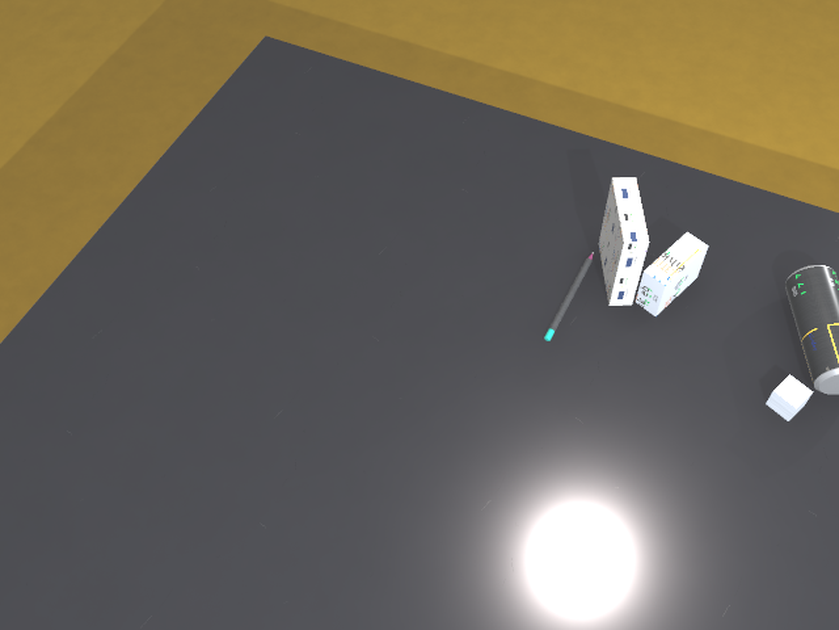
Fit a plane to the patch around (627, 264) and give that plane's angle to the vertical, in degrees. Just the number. 0
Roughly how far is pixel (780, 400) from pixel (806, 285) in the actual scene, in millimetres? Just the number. 135
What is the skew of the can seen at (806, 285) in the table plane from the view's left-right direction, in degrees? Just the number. 89
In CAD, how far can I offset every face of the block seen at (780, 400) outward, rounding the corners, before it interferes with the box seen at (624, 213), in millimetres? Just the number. 176
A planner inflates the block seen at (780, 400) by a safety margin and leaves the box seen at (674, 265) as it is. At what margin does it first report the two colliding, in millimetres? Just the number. 147
